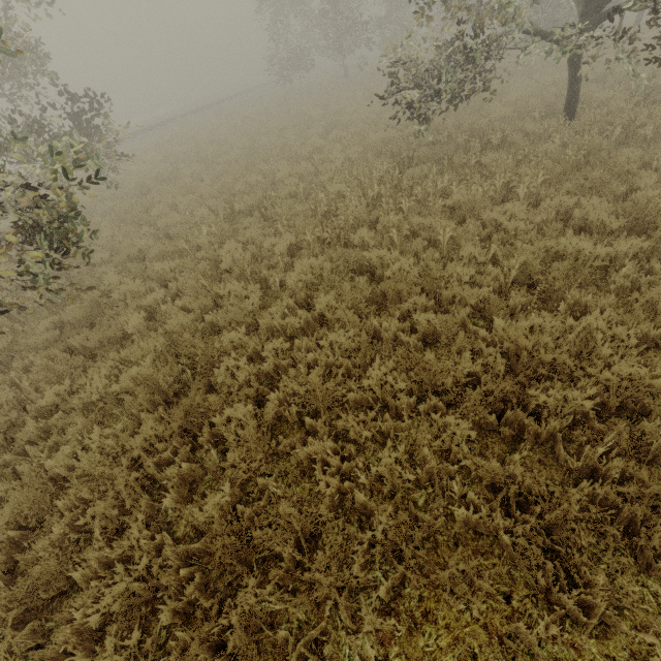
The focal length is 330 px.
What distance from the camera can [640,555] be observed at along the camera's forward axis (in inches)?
104

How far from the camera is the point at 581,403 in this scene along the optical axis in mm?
3223

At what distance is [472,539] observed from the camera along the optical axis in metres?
3.02

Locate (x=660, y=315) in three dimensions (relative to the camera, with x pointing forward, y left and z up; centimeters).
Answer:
(399, -398, 18)

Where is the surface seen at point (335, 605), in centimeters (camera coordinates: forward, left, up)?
(287, -4, -239)

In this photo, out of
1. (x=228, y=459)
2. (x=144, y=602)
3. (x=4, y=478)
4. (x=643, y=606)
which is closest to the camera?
(x=643, y=606)

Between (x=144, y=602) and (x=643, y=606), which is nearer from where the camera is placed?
(x=643, y=606)

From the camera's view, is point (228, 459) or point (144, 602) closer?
point (144, 602)

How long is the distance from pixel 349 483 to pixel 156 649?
2171 mm

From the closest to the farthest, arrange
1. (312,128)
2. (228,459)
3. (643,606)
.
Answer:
(643,606), (228,459), (312,128)

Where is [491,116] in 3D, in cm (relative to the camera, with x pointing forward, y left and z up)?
(1123, -546, 728)

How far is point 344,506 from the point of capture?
11.3 ft

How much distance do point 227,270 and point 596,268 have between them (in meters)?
7.01

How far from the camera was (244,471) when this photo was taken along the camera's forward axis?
13.0ft

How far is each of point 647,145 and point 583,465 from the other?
28.6ft

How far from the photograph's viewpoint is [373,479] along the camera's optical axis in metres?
3.58

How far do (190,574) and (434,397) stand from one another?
3.08m

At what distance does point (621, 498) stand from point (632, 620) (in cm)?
83

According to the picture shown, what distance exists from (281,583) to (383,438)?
68.8 inches

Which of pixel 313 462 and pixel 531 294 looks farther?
pixel 531 294

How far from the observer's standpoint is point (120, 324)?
6.46m

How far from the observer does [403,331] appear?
16.2ft

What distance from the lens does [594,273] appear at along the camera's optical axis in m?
5.21
